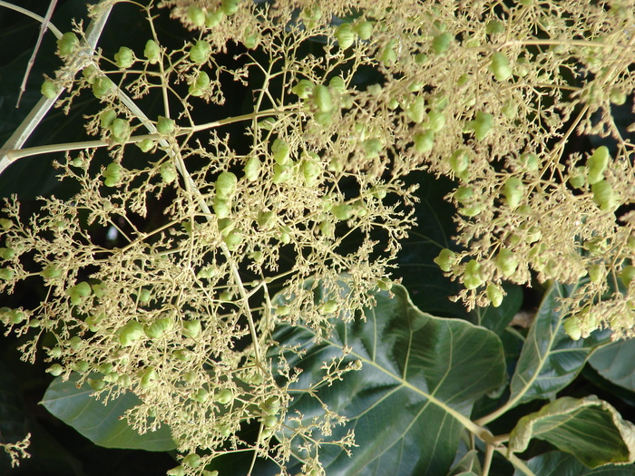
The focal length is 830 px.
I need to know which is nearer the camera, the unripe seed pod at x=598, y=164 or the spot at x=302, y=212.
The unripe seed pod at x=598, y=164.
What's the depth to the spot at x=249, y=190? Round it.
Approximately 0.57 meters.
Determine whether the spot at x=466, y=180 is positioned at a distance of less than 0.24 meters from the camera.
No.
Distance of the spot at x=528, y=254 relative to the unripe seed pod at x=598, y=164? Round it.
Approximately 0.08 meters.
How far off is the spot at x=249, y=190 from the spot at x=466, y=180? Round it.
Approximately 0.15 meters.
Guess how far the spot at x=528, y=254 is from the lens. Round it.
Approximately 0.52 meters.
